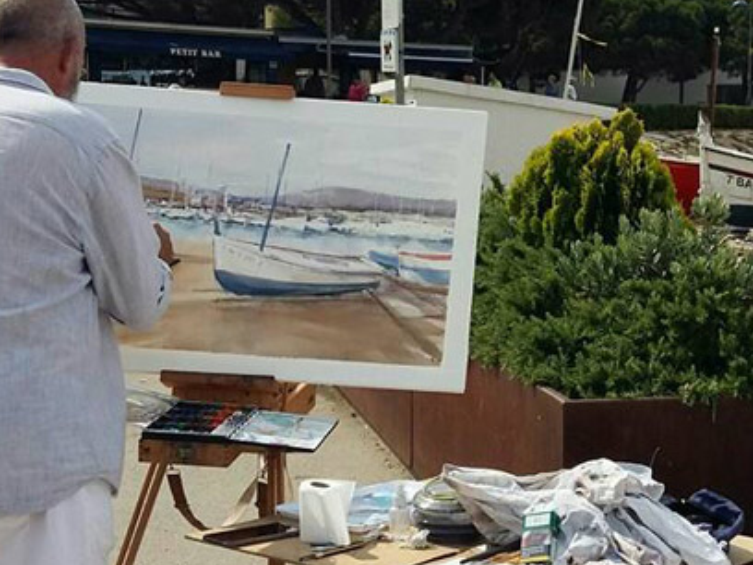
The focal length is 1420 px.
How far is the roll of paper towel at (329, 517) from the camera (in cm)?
355.1
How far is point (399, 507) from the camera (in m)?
3.76
